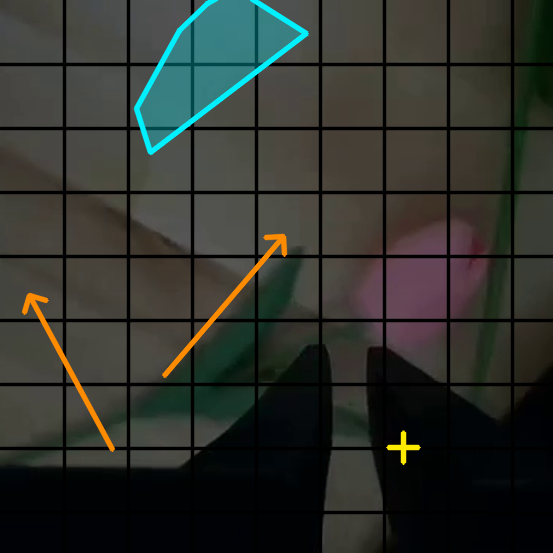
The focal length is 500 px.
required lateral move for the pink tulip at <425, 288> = right
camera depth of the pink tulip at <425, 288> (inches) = 7
